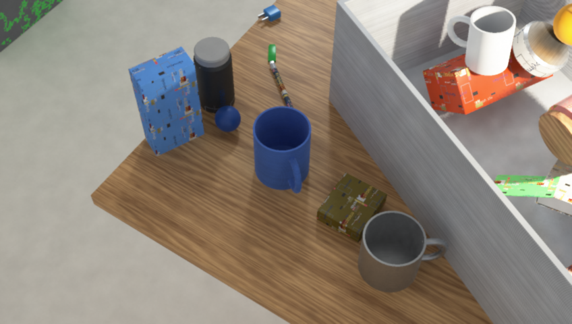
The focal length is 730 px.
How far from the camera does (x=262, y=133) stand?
112.7cm

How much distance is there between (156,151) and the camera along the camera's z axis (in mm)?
1154

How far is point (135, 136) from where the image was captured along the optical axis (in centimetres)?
224.1

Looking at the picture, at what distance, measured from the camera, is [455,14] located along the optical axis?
1218 millimetres

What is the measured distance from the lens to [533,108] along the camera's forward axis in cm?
122.4

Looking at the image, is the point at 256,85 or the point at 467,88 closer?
the point at 467,88

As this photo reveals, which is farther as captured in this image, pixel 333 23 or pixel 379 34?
pixel 333 23

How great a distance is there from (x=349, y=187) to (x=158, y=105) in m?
0.312

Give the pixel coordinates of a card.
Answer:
(527, 185)

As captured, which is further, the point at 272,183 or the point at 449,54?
the point at 449,54

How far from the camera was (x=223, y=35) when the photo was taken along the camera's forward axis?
249.6 centimetres

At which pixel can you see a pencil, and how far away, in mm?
(280,85), 1243 mm

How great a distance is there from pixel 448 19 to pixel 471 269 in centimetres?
44.5

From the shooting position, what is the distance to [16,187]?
83.81 inches

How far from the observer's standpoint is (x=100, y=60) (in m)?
2.425

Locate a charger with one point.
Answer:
[270, 13]

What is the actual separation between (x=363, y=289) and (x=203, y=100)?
16.09 inches

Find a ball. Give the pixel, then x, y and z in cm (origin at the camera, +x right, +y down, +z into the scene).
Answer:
[227,119], at (-9.4, -6.9, 116.3)

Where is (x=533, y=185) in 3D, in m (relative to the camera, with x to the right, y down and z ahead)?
(0.338, 0.033, 0.992)

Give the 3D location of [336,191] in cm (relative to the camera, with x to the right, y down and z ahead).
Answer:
(7.6, 4.4, 109.7)

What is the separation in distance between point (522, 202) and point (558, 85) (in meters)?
0.264
